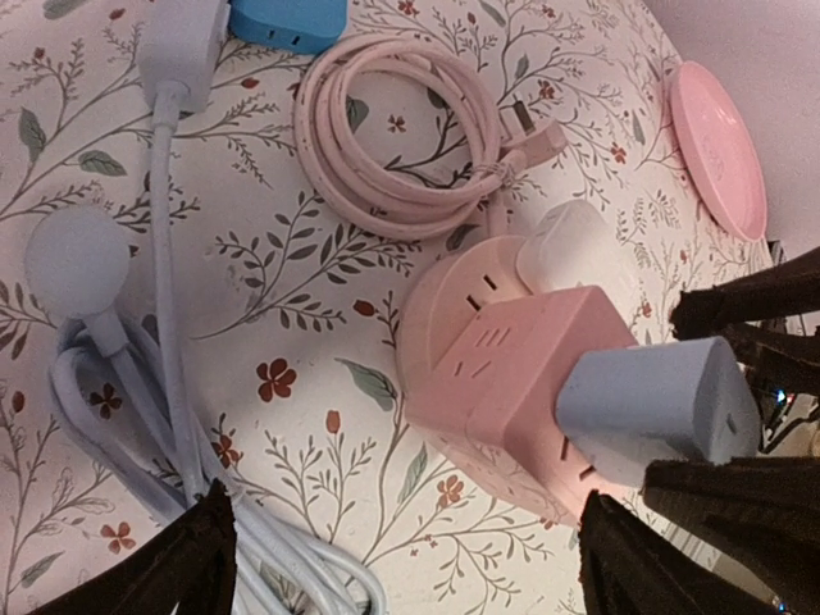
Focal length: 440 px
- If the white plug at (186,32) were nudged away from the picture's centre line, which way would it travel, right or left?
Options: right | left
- left
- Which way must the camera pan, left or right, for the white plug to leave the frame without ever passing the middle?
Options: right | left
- right
